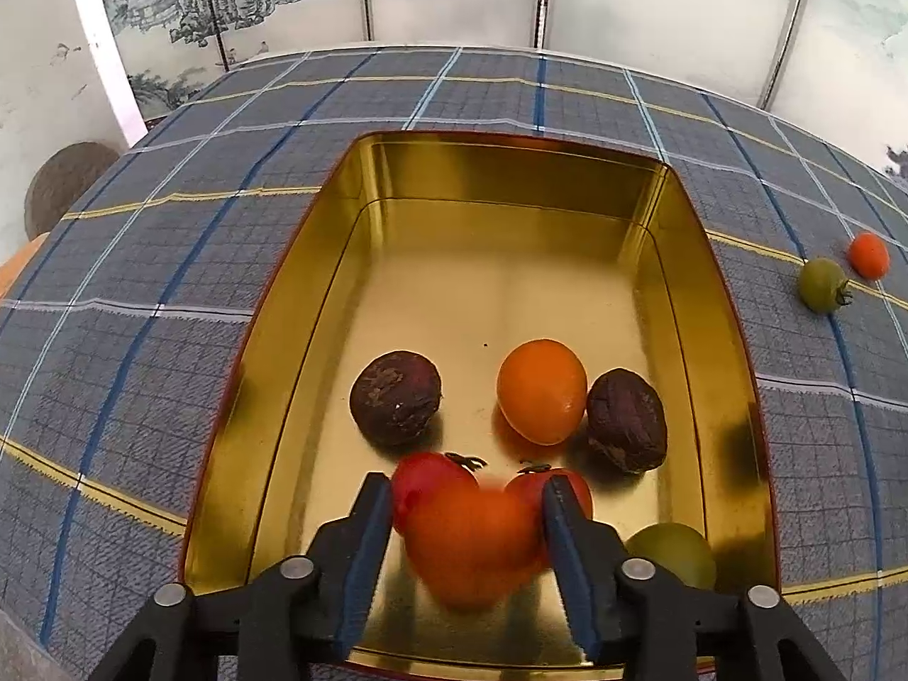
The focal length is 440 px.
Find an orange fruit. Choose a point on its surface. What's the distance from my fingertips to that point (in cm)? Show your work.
Where the fingertips would meet: pixel (462, 484), depth: about 13.1 cm
Orange fruit: pixel (543, 382), depth: about 15.1 cm
Ahead = object depth - fingertip depth = 15.1 - 13.1 = 2.0 cm
Right of the fingertips: about 2.8 cm
Down from the fingertips: about -3.1 cm
Straight-line distance = sqrt(ahead^2 + right^2 + down^2) = sqrt(2.0^2 + 2.8^2 + (-3.1)^2) = 4.6 cm
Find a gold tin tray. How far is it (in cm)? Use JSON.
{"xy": [456, 248], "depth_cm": 22.6}
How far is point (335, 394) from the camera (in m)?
0.180
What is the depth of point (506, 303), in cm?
20.7
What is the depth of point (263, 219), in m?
0.246
